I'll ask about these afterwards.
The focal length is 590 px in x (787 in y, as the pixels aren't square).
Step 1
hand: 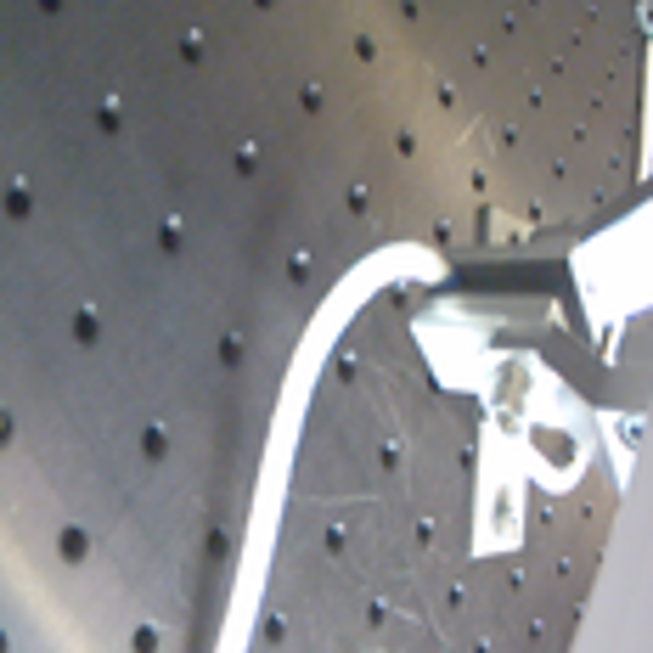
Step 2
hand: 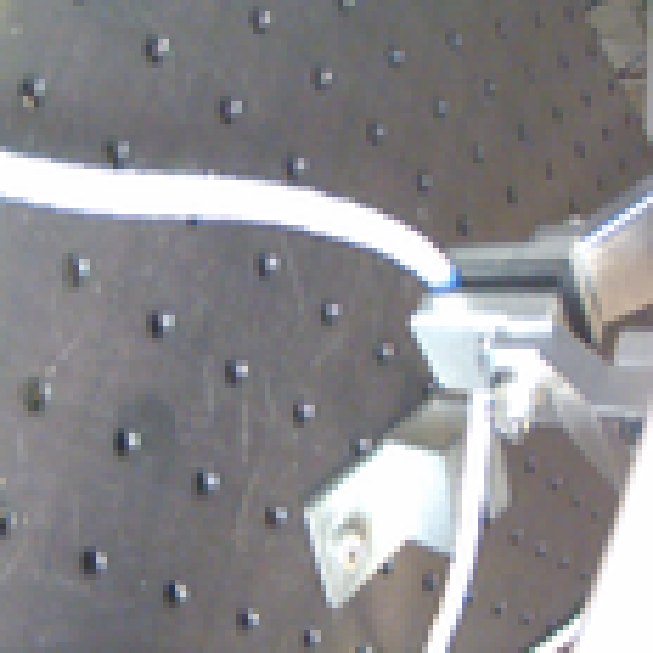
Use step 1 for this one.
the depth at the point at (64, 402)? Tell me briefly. Close to 4.5 inches.
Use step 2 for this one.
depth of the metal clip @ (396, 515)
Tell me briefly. Around 7.6 inches.
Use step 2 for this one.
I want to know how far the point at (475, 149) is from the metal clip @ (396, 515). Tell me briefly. Somewhere around 4.4 inches.
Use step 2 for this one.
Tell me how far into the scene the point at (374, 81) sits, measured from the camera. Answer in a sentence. It's about 7.6 inches away.
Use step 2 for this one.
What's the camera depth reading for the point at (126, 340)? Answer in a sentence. That's 5.6 inches.
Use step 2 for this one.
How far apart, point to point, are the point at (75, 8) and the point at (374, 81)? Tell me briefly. Approximately 3.9 inches.
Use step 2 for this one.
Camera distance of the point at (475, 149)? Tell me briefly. Roughly 9.0 inches.
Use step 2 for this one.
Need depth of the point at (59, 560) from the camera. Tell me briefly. Maybe 5.1 inches.
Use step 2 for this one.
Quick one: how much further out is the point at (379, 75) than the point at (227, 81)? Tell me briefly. About 1.4 inches further away.
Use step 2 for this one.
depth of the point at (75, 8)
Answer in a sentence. I'd estimate 5.2 inches.
